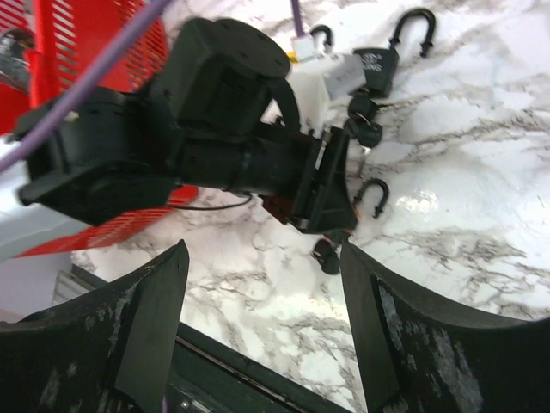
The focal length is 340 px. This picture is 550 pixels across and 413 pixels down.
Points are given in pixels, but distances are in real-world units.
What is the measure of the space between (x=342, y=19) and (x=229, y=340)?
45.7 cm

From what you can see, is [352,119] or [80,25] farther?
[80,25]

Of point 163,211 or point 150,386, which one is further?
point 163,211

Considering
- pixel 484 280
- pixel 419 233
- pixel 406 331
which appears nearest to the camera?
pixel 406 331

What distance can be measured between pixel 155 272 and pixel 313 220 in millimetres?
208

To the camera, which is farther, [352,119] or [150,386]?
[352,119]

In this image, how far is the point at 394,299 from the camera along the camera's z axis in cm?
8.5

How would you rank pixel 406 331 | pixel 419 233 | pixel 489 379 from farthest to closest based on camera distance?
pixel 419 233
pixel 406 331
pixel 489 379

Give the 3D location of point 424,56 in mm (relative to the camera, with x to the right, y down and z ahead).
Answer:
(160, -165, 363)

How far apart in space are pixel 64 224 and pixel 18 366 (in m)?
0.192

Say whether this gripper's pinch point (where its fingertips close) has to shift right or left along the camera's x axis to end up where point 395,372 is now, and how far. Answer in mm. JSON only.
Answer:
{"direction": "right", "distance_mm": 35}

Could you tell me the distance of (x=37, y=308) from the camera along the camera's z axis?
2.504ft

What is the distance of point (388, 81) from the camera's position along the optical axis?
364 millimetres

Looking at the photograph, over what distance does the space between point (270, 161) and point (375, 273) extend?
18.6 centimetres

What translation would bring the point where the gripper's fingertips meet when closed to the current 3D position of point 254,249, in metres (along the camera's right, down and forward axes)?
(-0.025, 0.037, 0.321)

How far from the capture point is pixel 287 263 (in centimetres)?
43.7

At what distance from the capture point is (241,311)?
47.3 cm

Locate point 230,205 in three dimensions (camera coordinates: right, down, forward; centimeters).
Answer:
(-6.9, -0.5, 50.2)

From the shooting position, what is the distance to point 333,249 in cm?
39.3

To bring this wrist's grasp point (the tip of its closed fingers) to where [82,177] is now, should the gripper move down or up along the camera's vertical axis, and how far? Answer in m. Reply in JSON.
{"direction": "up", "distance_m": 0.037}

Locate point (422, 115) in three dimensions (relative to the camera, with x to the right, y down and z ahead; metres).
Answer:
(0.156, -0.099, 0.361)

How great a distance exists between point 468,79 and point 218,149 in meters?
0.267

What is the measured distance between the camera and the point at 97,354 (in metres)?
0.074

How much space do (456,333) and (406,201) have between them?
0.328m

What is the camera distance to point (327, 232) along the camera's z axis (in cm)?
33.9

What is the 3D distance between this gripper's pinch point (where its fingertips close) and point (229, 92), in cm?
10.9

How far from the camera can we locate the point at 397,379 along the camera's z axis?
0.079 meters
